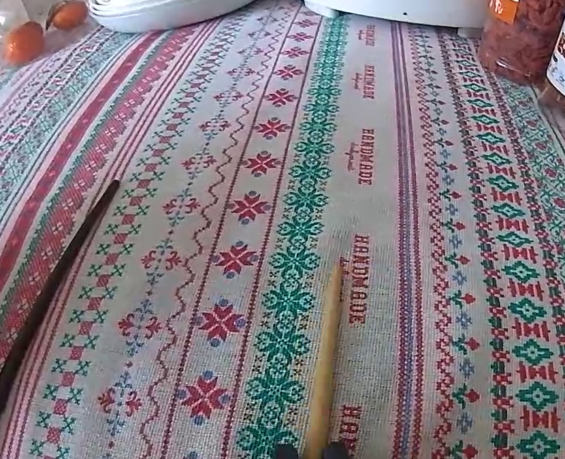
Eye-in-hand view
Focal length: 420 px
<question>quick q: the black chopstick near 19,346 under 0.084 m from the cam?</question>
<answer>No</answer>
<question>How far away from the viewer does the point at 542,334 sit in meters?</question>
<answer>0.131 m</answer>
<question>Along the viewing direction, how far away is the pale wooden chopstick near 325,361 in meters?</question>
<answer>0.131 m</answer>
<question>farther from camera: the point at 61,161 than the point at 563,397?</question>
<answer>Yes</answer>
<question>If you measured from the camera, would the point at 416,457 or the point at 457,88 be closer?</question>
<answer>The point at 416,457</answer>
